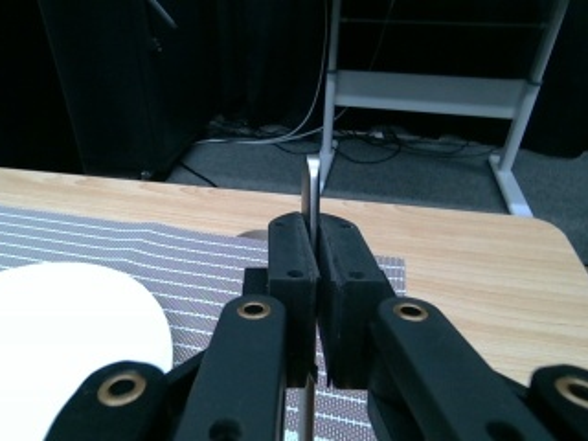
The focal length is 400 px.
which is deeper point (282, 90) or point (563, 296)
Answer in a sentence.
Comparing point (563, 296) and point (282, 90), the more distant object is point (282, 90).
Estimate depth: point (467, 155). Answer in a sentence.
The distance between the lens and point (467, 155) is 71.1 inches.
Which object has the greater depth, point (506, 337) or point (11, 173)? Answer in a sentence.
Of point (506, 337) and point (11, 173), the one with the larger depth is point (11, 173).
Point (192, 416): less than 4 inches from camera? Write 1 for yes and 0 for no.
1
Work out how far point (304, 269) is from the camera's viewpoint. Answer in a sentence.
From where the picture was taken, point (304, 269) is about 3.2 inches away.
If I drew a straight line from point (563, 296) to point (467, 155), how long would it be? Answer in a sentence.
Point (563, 296) and point (467, 155) sit about 65.4 inches from each other.
